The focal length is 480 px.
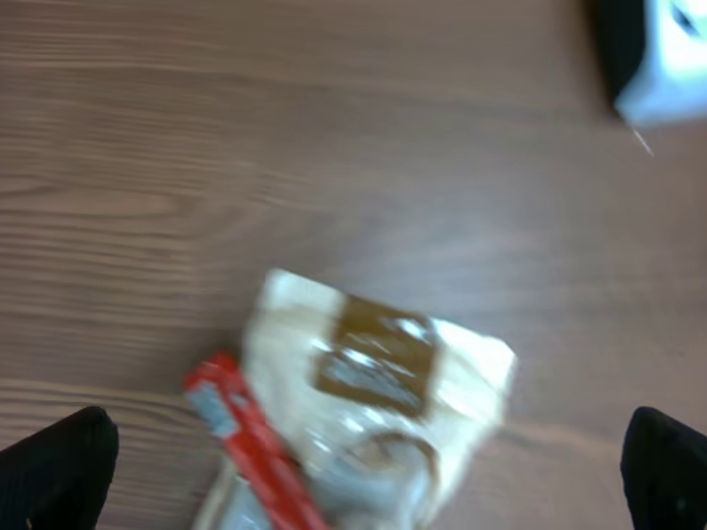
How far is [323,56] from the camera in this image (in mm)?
323

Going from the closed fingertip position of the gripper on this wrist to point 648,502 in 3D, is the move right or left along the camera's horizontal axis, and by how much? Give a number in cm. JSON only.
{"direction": "right", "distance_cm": 4.9}

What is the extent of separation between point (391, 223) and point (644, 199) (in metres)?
0.172

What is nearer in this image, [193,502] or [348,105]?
[193,502]

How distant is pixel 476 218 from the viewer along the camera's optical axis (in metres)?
0.310

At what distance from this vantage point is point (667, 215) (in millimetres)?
314

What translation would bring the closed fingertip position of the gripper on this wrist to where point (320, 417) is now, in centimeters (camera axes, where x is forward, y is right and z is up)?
(17.1, -1.9, -5.1)

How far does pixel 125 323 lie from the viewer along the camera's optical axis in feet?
0.966

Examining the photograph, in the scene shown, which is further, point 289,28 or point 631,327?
point 289,28

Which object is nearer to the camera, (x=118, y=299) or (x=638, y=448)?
(x=638, y=448)

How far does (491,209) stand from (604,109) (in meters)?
0.109

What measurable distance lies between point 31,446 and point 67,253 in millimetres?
260

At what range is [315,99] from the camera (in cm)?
31.9

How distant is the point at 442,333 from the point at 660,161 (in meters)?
0.193

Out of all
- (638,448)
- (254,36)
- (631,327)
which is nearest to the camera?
(638,448)

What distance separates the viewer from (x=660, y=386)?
299 millimetres

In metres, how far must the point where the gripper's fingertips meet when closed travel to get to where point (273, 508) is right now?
0.196

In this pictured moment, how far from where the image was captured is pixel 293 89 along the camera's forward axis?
1.048 ft

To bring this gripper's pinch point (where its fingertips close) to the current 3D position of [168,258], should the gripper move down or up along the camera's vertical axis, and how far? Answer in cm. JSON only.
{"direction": "up", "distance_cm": 3.8}

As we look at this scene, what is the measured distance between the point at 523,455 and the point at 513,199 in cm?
16.2

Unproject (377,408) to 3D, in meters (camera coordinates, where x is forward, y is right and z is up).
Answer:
(0.264, 0.014, -0.079)

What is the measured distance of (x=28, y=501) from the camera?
0.072 m

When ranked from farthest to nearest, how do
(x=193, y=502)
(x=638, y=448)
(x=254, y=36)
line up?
(x=254, y=36) → (x=193, y=502) → (x=638, y=448)

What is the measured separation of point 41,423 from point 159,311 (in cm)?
9.4

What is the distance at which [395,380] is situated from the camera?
0.900ft

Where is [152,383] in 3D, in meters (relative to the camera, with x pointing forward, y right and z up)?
(0.290, -0.121, -0.072)

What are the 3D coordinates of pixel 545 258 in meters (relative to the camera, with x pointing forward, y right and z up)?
(0.308, 0.125, 0.004)
